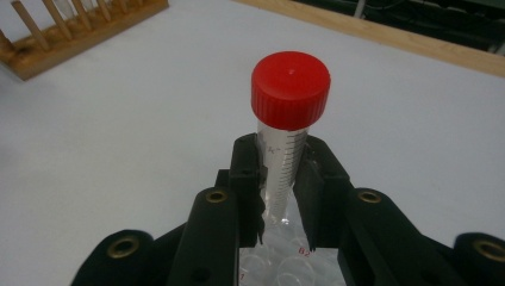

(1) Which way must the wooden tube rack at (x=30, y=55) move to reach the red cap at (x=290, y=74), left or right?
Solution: right
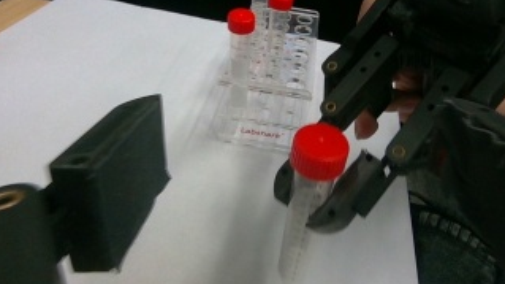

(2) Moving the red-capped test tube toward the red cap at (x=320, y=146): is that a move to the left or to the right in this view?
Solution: right
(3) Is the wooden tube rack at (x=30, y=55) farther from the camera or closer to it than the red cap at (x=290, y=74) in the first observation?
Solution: farther
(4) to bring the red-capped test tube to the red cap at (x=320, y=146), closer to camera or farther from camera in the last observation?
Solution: closer
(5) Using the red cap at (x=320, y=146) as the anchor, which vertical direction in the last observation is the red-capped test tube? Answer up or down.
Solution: up
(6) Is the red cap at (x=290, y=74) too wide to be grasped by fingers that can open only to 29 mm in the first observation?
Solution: nope
